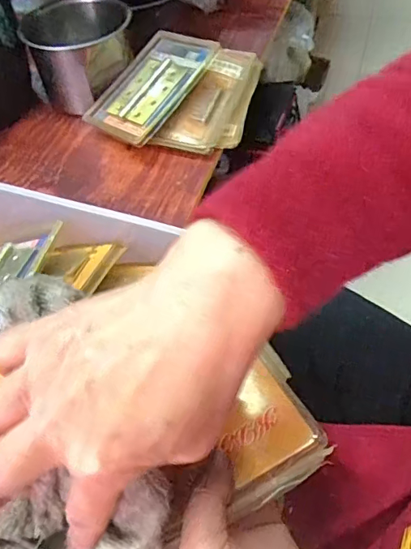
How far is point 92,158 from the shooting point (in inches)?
24.72

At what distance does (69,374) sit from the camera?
19.3 cm

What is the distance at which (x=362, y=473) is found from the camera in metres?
0.455

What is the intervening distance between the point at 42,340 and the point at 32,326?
0.012 m

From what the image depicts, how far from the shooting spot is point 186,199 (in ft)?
1.853

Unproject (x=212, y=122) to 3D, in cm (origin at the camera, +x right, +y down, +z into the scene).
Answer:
(1.0, -20.1, 62.8)

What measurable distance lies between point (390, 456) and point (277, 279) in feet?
1.079

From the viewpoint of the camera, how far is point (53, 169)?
2.049ft

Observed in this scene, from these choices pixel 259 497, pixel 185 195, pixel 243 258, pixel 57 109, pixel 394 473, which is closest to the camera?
pixel 243 258

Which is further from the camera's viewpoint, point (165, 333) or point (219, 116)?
point (219, 116)

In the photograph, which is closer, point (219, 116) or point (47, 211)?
point (47, 211)

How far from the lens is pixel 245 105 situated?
0.654 metres

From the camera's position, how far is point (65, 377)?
192 mm

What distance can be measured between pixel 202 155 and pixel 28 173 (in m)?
0.231

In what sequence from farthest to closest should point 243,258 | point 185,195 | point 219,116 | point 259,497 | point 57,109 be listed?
point 57,109 > point 219,116 > point 185,195 > point 259,497 > point 243,258

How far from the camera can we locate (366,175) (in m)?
0.206

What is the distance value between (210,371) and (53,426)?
0.215ft

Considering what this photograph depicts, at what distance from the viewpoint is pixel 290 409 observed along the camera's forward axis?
0.269 meters

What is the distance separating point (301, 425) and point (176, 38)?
583mm

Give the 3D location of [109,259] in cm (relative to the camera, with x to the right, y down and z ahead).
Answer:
(-9.0, -1.4, 44.1)

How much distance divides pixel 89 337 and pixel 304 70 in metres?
1.050

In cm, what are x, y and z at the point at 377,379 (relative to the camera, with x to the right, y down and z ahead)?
(17.5, 10.8, 49.0)

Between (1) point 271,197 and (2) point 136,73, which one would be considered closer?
(1) point 271,197
